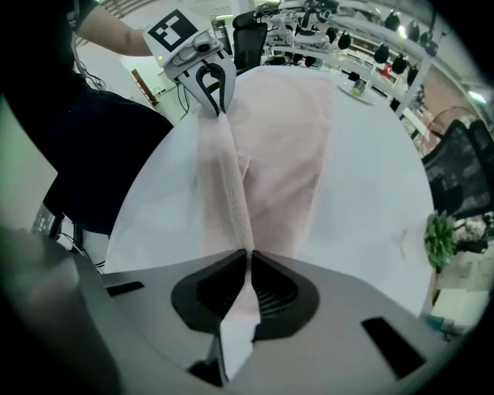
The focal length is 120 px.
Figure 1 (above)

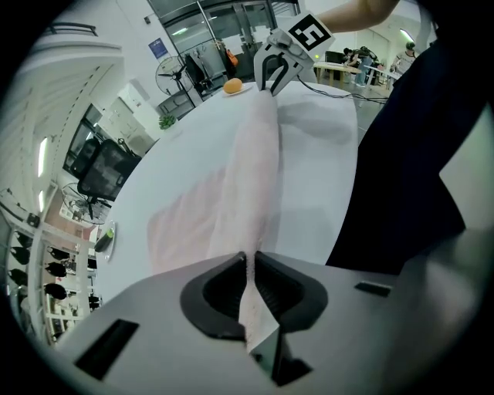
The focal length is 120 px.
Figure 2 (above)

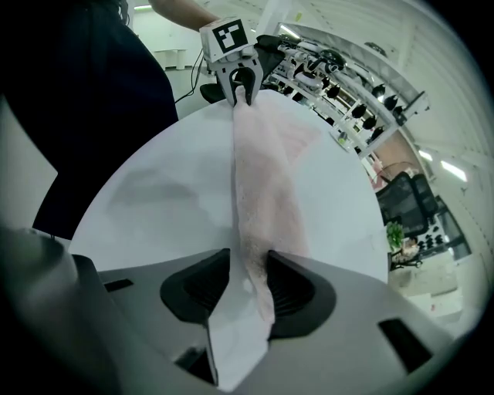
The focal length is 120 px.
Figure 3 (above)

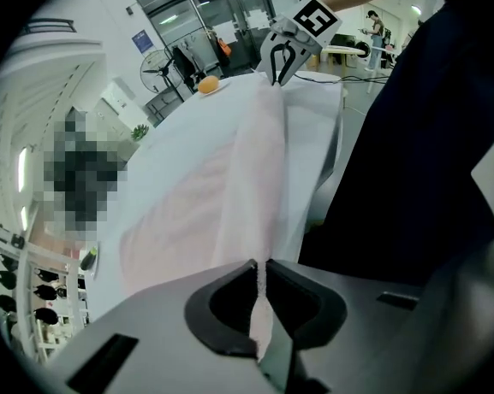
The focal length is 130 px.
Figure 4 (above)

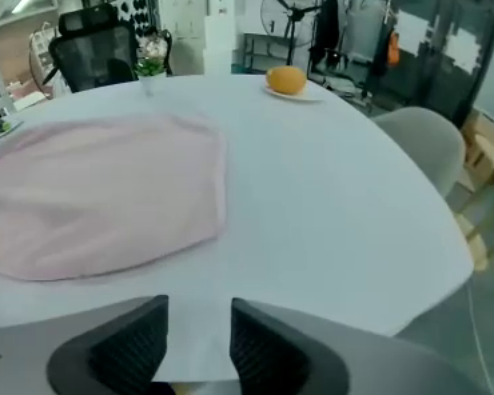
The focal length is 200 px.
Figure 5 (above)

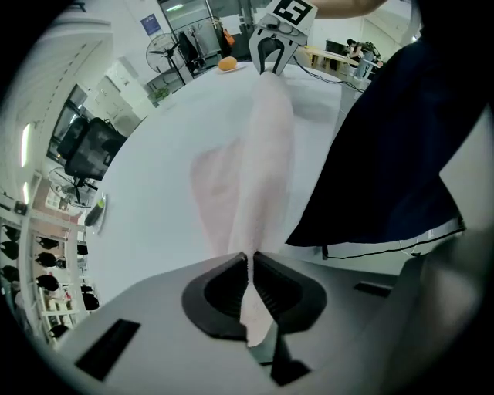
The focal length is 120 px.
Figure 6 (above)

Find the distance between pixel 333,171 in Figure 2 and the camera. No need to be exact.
approximately 153 millimeters
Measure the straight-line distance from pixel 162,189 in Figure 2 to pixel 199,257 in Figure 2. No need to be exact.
approximately 199 millimeters
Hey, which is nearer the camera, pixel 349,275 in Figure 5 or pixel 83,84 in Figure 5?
pixel 349,275 in Figure 5
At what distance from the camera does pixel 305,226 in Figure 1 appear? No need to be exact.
approximately 130 millimeters
